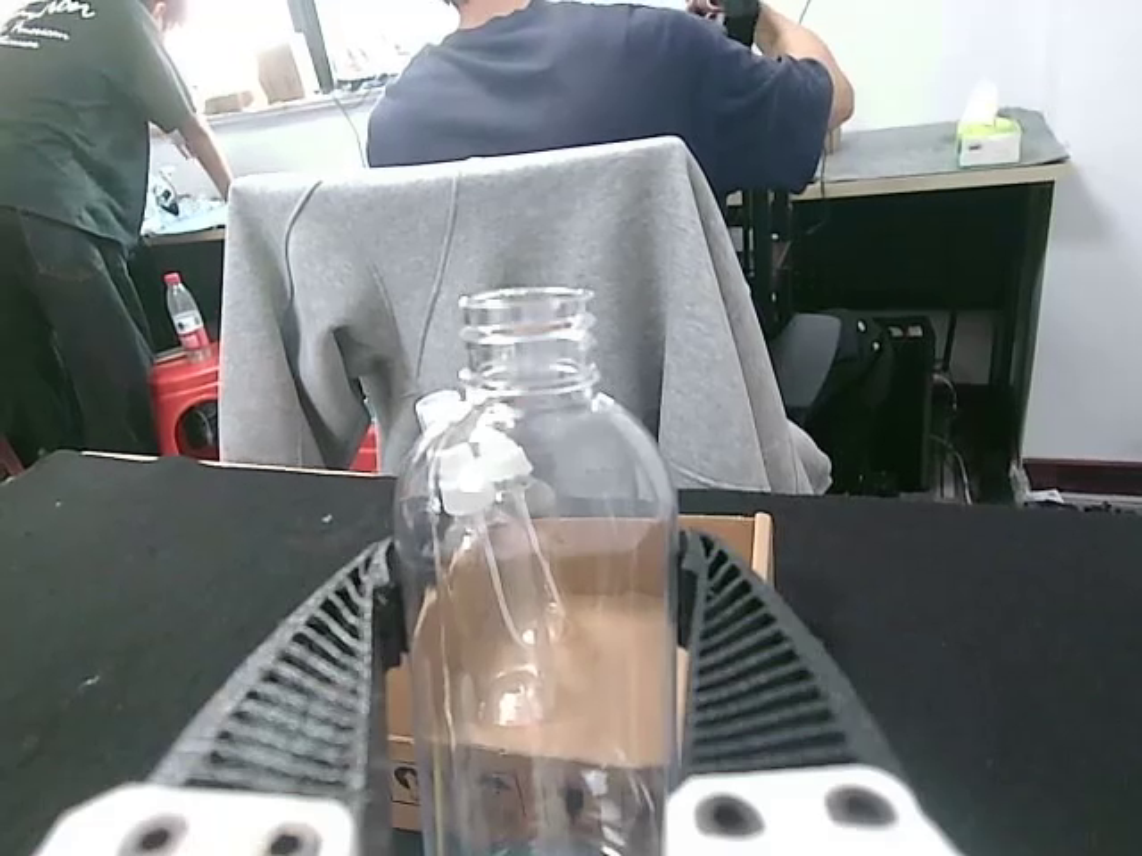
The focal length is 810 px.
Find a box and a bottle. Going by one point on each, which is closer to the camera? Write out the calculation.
Box: pixel (739, 530), depth ≈ 37.8 cm
Bottle: pixel (181, 302), depth ≈ 134.2 cm
Comparison: 37.8 < 134.2
Closer to the camera: box
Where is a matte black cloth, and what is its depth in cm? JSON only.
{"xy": [982, 625], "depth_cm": 34.7}
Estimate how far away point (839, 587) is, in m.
0.383
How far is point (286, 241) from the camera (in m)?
0.674
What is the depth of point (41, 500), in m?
0.583
